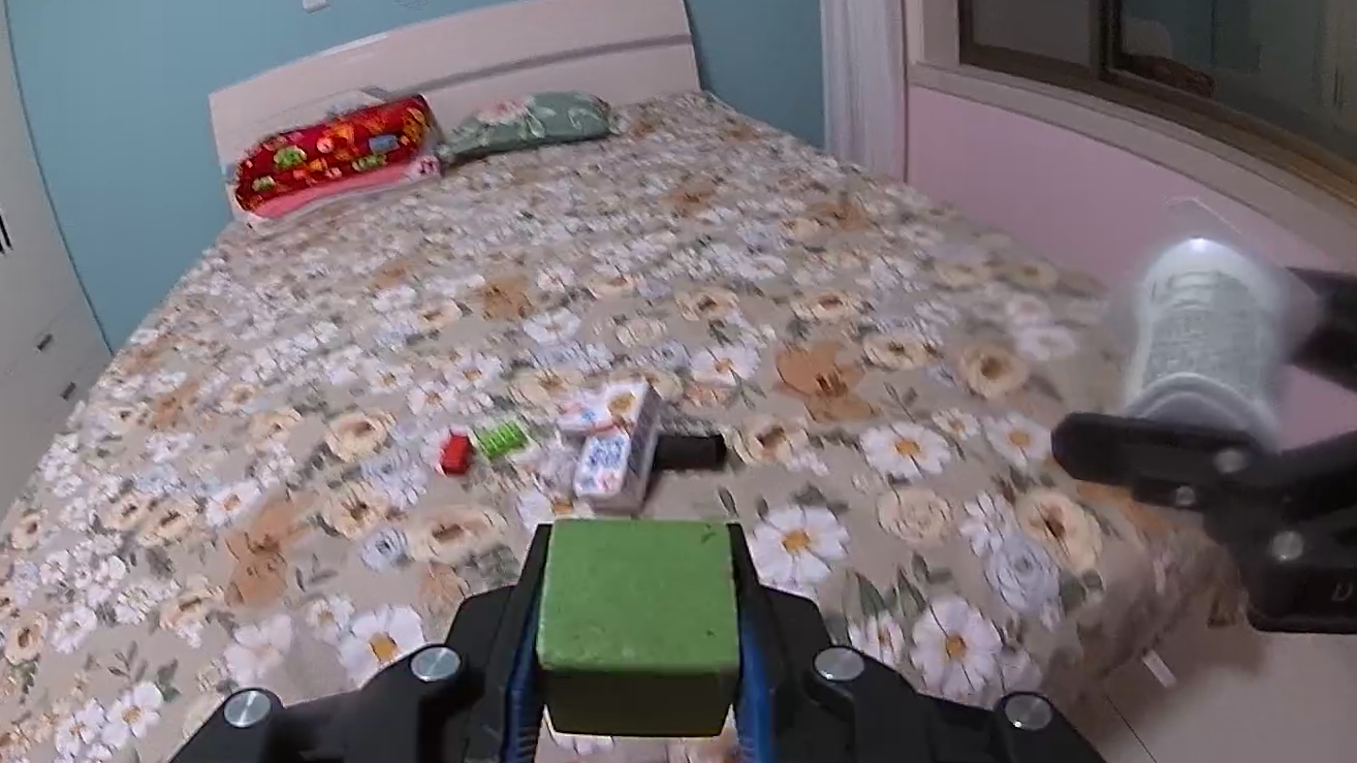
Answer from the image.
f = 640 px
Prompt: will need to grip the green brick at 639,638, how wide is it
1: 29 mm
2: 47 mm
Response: 1

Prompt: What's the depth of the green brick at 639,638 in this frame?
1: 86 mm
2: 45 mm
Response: 1

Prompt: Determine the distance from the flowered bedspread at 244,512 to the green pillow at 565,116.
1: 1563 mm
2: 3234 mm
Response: 1

